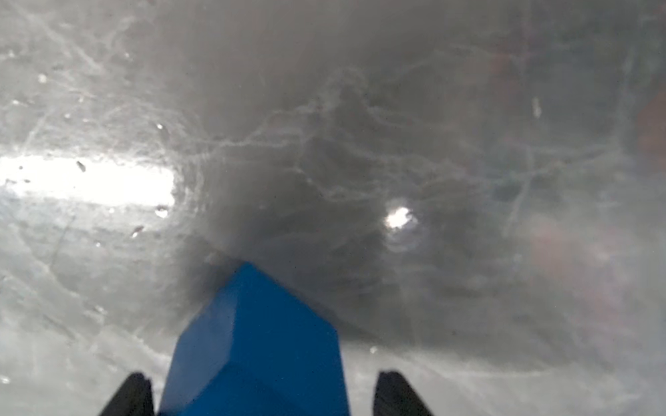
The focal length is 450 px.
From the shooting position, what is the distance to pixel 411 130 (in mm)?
99

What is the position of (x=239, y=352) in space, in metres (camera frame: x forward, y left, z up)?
(0.085, 0.018, -0.025)

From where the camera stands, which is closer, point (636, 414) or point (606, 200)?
point (606, 200)

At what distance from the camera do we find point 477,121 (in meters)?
0.101

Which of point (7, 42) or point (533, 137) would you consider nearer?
point (7, 42)

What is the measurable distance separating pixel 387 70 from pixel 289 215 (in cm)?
3.6

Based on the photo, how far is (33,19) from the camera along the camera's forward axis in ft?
0.249

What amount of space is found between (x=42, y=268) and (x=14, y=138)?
31mm

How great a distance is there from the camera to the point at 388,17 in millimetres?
88

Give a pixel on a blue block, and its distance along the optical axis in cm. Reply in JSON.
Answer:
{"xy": [256, 397], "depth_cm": 8.5}

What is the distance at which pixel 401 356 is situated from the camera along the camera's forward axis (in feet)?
0.408

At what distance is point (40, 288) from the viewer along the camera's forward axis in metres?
0.102

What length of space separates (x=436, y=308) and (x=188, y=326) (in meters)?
0.060

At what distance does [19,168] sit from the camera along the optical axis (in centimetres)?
8.8

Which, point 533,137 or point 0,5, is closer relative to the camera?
point 0,5

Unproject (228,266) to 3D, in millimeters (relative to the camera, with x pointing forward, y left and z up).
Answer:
(107, 25, -13)

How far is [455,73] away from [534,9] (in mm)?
18

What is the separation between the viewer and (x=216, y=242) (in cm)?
10.4
